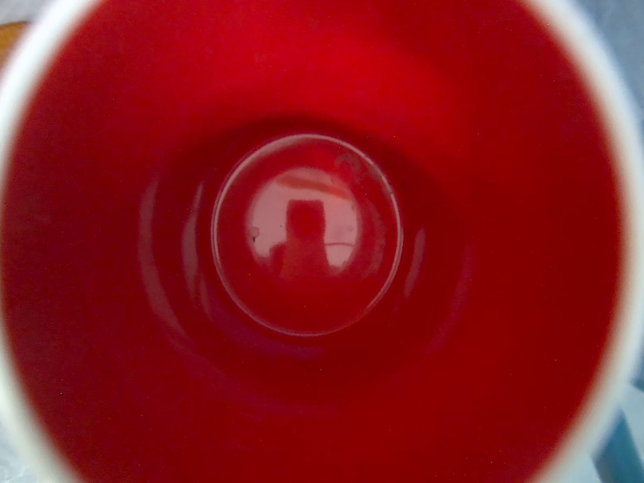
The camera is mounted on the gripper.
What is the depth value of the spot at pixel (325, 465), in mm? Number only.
53
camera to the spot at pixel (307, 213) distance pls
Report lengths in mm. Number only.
106
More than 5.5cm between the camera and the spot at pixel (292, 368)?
yes
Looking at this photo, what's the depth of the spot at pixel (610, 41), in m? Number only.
0.126
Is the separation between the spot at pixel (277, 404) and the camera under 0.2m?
yes
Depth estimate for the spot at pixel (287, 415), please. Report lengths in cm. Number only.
6.5
